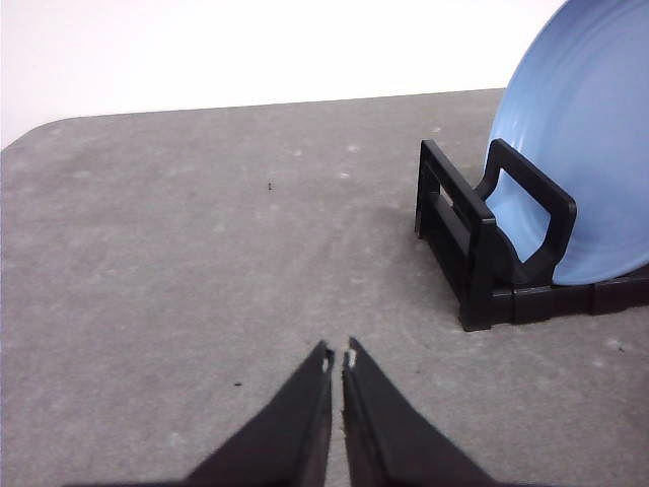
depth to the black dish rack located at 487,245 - 25.4 centimeters
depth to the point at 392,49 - 67.5 centimeters
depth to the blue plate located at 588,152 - 30.9 centimeters
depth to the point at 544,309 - 28.5 centimeters
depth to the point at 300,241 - 38.0 centimeters
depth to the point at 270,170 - 50.0 centimeters
